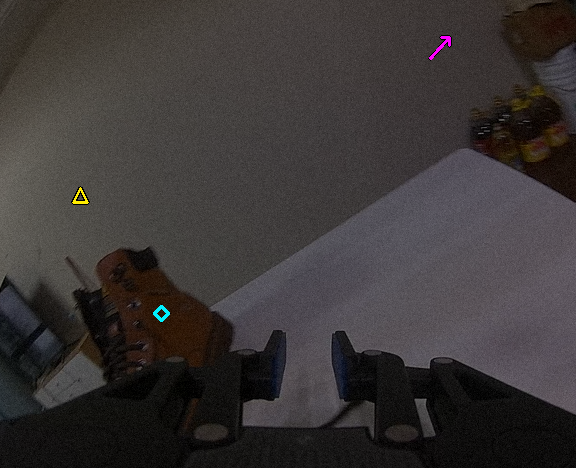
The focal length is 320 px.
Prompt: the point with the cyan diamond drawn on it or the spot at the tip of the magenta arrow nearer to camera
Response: The point with the cyan diamond drawn on it

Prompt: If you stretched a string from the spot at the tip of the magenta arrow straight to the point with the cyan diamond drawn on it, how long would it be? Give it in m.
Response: Roughly 1.81 m

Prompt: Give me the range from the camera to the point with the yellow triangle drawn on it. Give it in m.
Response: Roughly 1.69 m

